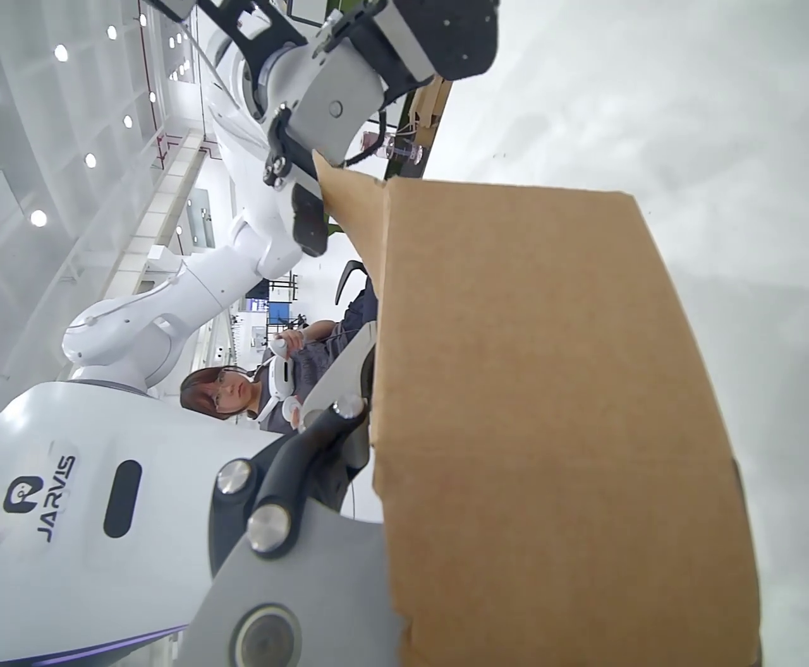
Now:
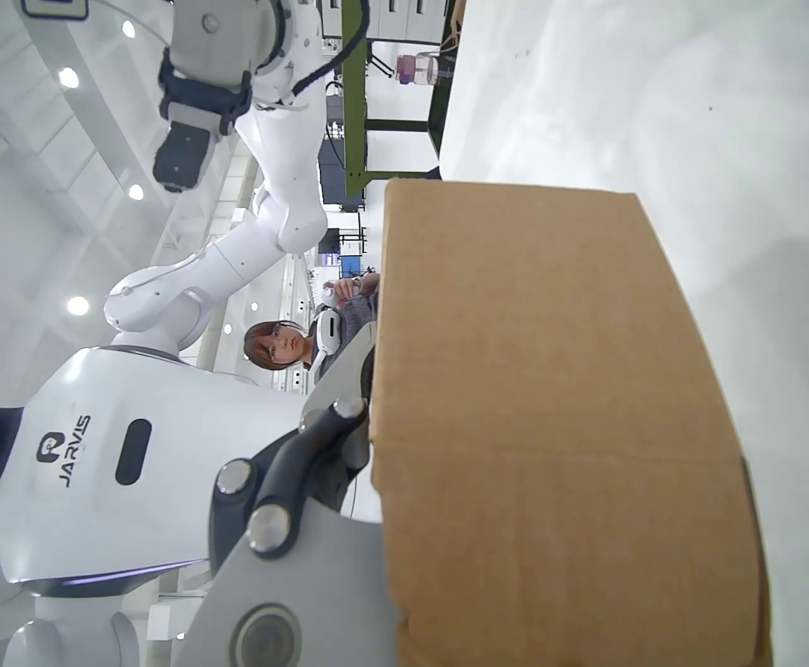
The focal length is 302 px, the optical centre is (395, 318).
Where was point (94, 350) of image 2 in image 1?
[59, 384]
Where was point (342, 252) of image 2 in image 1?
[271, 299]
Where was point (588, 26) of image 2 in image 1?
[557, 148]
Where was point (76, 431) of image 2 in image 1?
[57, 474]
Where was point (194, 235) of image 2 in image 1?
[99, 270]
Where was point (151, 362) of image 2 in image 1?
[132, 396]
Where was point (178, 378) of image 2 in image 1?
[166, 416]
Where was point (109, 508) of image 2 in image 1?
[98, 564]
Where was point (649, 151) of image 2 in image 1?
hidden
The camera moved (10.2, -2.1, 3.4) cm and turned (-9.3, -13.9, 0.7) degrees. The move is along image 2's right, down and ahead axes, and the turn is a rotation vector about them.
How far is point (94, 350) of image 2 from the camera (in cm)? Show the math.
Same point in image 1: (59, 384)
Lens distortion: too large to triangulate
Estimated depth ≈ 37.7 cm
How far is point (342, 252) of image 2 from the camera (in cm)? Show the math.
Same point in image 1: (271, 299)
Lens distortion: small
Corrected for the turn = (271, 299) rotated by (9.3, 13.9, -0.7) degrees = (348, 253)
Shift in x = 348 - 342 = 6 px, too small to triangulate
Estimated depth ≈ 627.3 cm
